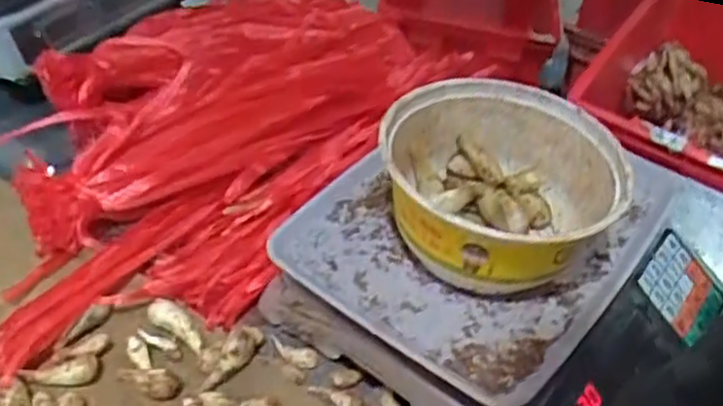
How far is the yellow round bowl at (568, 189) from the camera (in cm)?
52.9
